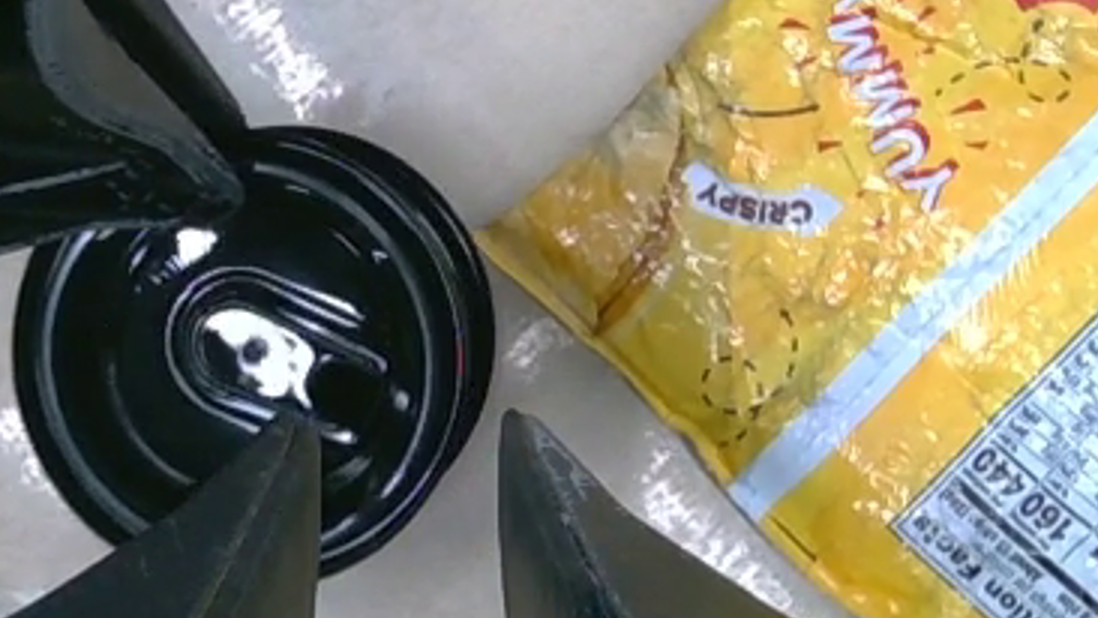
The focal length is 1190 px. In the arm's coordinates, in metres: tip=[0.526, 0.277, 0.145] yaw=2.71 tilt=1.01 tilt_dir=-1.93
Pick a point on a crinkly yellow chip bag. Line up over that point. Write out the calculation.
Crinkly yellow chip bag: pixel (994, 160)
Spot straight below the gripper: (459, 446)
Gap right in the picture ≈ 0.108 m
Gap up in the picture ≈ 0.057 m
Picture right, in the arm's axes = (cos(yaw), sin(yaw)) = (cos(2.71), sin(2.71)) = (-0.908, 0.418)
Picture up, in the arm's axes = (-sin(yaw), cos(yaw)) = (-0.418, -0.908)
Move = gap right · picture right + gap up · picture up = 0.108 · (-0.908, 0.418) + 0.057 · (-0.418, -0.908) = (-0.122, -0.007) m
New position = tip + move = (0.526, 0.277) + (-0.122, -0.007) = (0.404, 0.270) m
Length of the move = √((-0.122)² + (-0.007)²) = 0.122 m
Lined up before moving (within 0.02 m)? 0.122 ≥ 0.02, so no
